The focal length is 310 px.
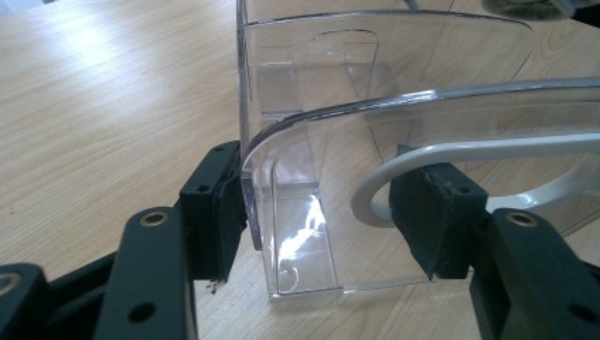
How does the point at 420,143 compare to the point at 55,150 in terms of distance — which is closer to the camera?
the point at 420,143

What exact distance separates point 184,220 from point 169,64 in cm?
28.5

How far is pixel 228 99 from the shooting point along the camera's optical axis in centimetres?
28.5

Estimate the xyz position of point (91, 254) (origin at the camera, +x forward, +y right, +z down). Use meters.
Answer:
(0.191, -0.131, 0.053)

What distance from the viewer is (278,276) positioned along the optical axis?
18.6 centimetres

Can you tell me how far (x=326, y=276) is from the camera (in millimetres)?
188

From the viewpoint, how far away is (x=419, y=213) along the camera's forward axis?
9.2 cm

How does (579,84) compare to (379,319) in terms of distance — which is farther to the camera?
(379,319)

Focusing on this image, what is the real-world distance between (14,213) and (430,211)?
0.258m

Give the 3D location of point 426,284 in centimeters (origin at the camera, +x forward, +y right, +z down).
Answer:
(18.9, 7.8, 7.0)

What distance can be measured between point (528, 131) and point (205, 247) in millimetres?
99

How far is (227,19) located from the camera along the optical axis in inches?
14.77

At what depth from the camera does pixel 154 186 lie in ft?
0.734

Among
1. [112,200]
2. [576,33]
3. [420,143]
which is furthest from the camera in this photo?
[576,33]

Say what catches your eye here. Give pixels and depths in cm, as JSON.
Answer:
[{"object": "white-rimmed handle cutout", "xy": [453, 152], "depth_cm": 8.9}]

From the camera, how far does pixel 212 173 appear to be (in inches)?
3.33

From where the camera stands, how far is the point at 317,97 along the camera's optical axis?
28.2 centimetres

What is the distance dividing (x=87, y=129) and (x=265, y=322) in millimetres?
214
